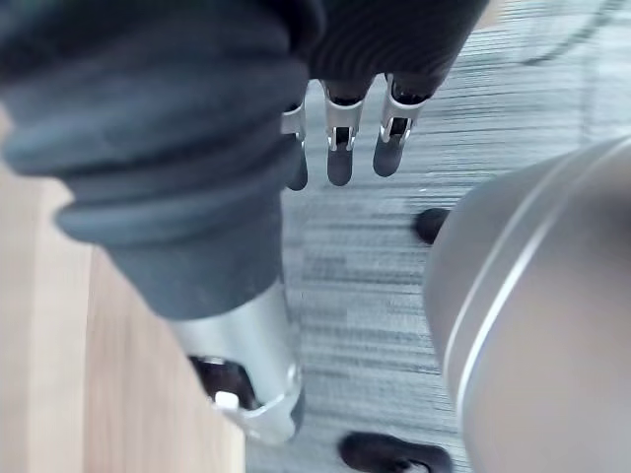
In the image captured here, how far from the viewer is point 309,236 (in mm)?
614

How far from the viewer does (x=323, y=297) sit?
0.598 m

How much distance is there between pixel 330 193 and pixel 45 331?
0.480 metres

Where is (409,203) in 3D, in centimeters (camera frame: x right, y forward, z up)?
(19.2, 55.5, 8.5)

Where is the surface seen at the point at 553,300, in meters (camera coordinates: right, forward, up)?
(0.084, 0.101, -0.017)

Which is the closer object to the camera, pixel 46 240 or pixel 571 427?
pixel 571 427

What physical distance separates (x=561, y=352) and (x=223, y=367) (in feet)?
0.348

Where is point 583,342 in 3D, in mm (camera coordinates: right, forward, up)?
(87, 93, -29)

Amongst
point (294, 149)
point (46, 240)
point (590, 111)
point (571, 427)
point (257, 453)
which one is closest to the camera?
point (294, 149)

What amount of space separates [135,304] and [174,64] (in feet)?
1.184

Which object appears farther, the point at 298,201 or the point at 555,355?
the point at 298,201

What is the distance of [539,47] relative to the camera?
499mm

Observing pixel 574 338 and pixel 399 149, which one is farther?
pixel 399 149

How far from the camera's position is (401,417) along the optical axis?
54.0cm

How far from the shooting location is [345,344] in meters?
0.579

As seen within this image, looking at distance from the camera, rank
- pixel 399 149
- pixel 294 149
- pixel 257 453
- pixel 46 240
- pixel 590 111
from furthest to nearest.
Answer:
1. pixel 257 453
2. pixel 590 111
3. pixel 46 240
4. pixel 399 149
5. pixel 294 149

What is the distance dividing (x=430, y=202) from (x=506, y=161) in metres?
0.137

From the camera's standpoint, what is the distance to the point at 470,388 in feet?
0.398

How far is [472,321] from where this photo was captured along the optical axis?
13.3 cm

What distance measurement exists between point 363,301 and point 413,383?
0.169 meters

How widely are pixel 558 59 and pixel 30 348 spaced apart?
801 mm

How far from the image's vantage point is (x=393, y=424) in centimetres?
54.4

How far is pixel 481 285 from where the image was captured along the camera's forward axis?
0.146 m
